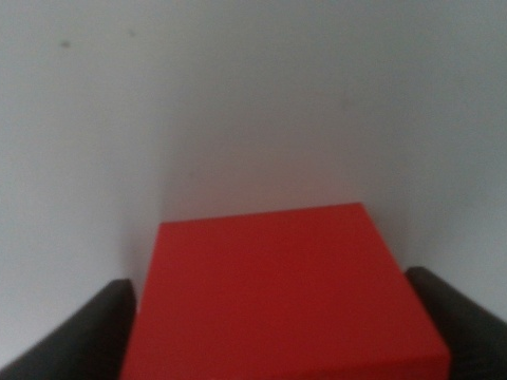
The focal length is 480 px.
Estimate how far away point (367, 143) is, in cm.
11.9
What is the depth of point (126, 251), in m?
0.13
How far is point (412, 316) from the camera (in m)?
0.09
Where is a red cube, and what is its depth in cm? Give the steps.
Location: (283, 296)
Opposite edges: (144, 292), (412, 292)
Span in pixels = 412 - 144 = 268 px
Real span: about 5.5 cm
Depth = focal length * real span / span in pixels = 480 * 5.5 / 268 = 9.9 cm
